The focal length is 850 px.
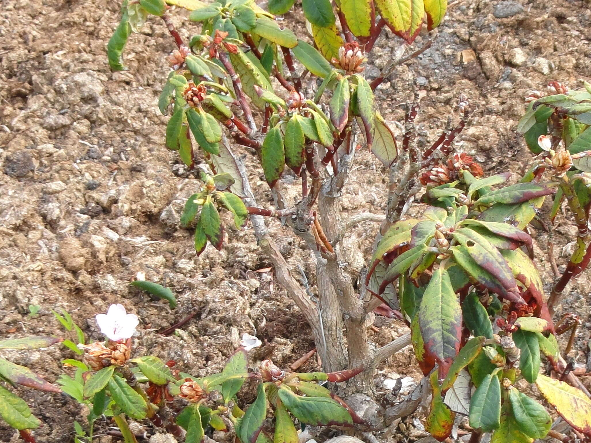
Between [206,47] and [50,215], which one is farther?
[50,215]

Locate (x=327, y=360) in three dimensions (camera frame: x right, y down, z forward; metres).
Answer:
(0.09, 0.37, 2.23)

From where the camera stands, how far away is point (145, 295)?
114 inches

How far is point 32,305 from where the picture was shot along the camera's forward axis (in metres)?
2.78

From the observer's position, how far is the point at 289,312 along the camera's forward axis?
284cm

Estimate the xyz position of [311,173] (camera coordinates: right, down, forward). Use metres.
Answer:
(0.04, -0.11, 1.94)

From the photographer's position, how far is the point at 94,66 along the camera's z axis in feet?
11.7

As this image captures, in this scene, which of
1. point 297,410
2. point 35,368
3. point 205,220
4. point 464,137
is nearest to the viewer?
point 297,410

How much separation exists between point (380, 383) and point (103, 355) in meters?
1.24

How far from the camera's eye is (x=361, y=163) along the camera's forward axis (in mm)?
3306

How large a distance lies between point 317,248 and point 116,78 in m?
1.83

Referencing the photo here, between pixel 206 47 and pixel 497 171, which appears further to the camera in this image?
pixel 497 171

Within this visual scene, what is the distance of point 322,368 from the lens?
231 centimetres

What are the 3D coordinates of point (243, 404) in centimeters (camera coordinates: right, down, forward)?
(-16, 56, 260)

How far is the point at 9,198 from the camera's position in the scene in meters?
3.16

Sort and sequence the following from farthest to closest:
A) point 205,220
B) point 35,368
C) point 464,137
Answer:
point 464,137, point 35,368, point 205,220

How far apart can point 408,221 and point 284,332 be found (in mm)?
1340

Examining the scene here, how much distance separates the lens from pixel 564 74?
3.46 meters

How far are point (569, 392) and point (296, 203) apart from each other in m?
1.10

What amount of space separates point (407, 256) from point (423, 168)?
51 centimetres

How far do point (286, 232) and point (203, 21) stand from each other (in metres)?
1.31

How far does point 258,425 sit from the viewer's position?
154cm

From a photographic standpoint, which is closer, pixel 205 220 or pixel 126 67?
pixel 205 220
